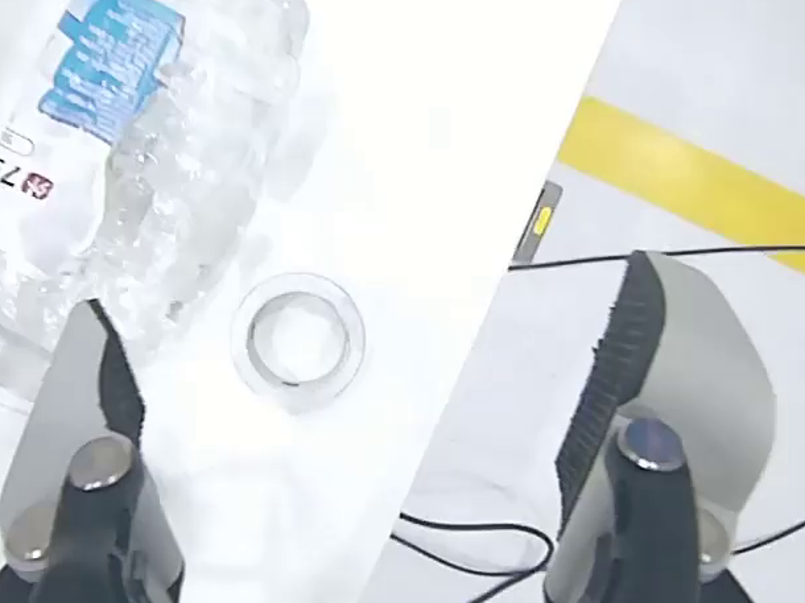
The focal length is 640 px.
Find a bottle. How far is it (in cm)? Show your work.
Location: (128, 165)
Endpoints: (15, 110), (245, 226)
Size in the image = √((245 - 15)² + (226 - 110)²) = 258 px
Actual size ≈ 7.8 cm
Distance = focal length · actual size / size in the image = 640 · 7.8 / 258 = 19.3 cm
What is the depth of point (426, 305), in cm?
24.6
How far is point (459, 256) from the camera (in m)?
0.247
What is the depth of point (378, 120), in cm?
24.4
